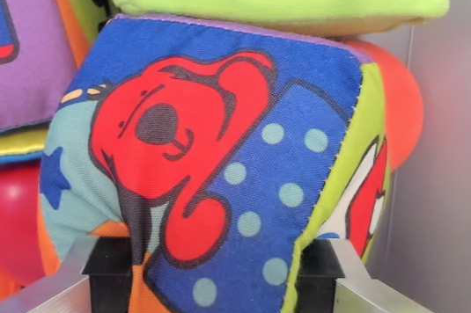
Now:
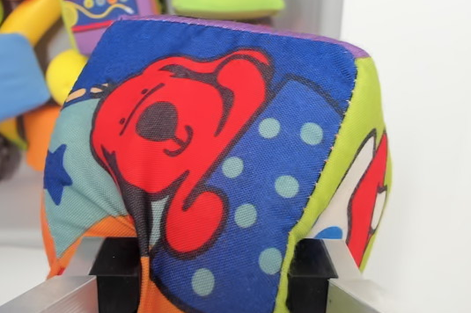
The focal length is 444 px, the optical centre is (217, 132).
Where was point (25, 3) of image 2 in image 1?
out of view
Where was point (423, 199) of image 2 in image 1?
out of view
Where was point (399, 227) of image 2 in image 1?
out of view
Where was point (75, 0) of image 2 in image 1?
out of view
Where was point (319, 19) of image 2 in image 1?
out of view
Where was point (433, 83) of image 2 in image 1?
out of view
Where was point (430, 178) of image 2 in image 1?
out of view
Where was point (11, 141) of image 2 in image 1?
out of view
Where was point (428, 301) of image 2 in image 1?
out of view
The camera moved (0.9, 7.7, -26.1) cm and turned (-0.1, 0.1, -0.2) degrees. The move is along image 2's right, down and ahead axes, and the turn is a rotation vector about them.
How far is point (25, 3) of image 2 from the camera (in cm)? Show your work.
Same point in image 1: out of view, so can't triangulate
Depth by eye ≈ 44.2 cm
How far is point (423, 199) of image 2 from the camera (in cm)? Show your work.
Same point in image 1: out of view, so can't triangulate
Depth by eye ≈ 52.5 cm
